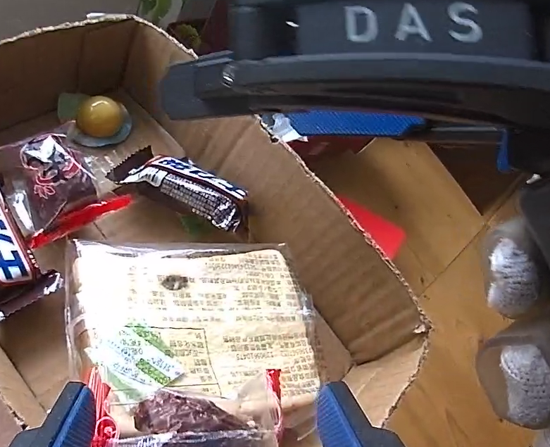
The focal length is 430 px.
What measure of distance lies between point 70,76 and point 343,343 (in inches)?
9.18

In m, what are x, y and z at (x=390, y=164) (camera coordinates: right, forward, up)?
(0.237, 0.861, 0.123)

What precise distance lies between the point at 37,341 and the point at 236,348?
0.093 meters

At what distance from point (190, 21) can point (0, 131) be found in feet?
1.750

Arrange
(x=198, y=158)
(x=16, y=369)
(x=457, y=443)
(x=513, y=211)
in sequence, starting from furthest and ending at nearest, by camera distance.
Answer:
(x=513, y=211) → (x=457, y=443) → (x=198, y=158) → (x=16, y=369)

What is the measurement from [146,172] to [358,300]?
0.131m

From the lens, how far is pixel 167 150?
26.3cm

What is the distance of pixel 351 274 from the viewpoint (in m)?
0.229

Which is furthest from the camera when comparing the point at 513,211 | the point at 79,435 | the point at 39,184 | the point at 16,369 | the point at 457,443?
the point at 513,211

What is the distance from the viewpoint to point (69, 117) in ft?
0.783

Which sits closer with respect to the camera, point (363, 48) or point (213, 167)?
point (363, 48)

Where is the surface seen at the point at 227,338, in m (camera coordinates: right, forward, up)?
(-0.019, 0.173, -0.047)

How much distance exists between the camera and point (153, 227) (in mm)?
233

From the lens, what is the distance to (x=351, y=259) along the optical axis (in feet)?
0.739

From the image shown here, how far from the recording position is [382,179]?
2.674 feet

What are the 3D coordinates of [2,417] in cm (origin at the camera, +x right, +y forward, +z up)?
(-11.8, 14.8, -8.4)

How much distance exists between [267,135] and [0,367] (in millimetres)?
170

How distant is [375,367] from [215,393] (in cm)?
10.2

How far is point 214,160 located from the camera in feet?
0.841

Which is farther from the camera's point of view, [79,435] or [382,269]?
[382,269]

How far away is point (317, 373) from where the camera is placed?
0.193 m

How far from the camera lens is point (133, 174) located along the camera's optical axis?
220 mm

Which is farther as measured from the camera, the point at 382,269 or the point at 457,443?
the point at 457,443
